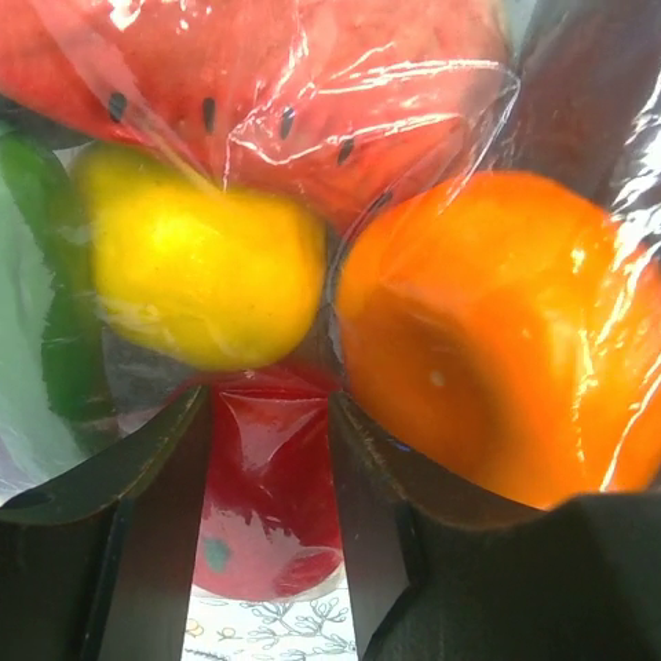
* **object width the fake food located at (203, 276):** 2.2 inches
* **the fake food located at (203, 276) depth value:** 4.8 inches
